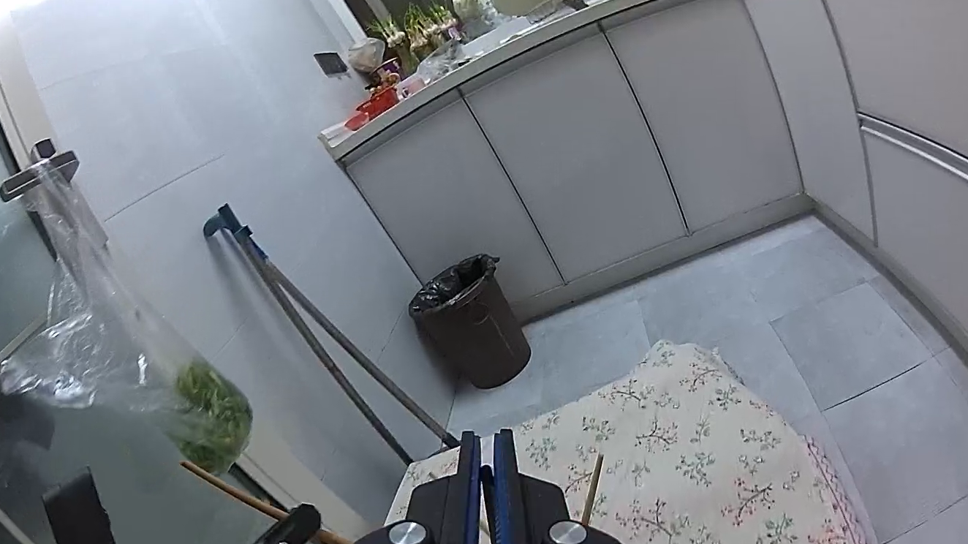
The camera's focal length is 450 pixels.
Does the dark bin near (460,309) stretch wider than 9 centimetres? yes
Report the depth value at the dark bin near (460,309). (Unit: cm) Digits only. 112.1
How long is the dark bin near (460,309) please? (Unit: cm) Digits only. 36.2
